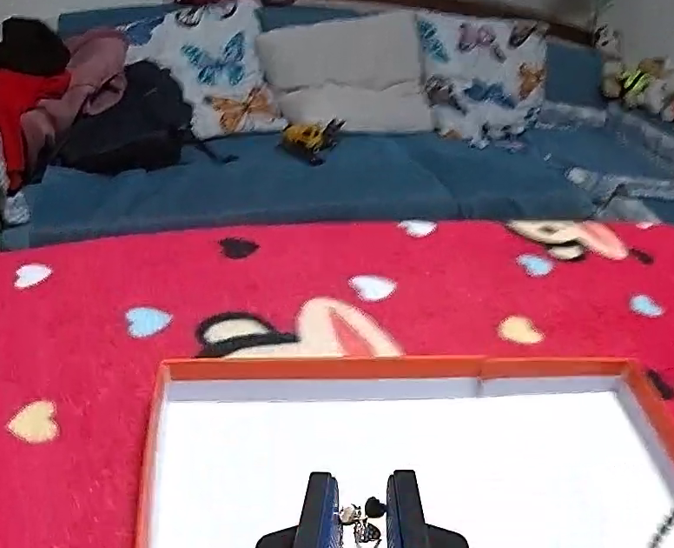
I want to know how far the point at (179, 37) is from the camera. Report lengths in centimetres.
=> Its depth is about 146.7 centimetres.
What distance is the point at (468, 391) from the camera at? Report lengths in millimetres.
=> I'd estimate 314 millimetres.
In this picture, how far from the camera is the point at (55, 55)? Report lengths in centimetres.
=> Around 118.2 centimetres.
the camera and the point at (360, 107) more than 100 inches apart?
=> nope
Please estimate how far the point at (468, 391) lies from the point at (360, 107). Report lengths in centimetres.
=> It comes to 148.8 centimetres.
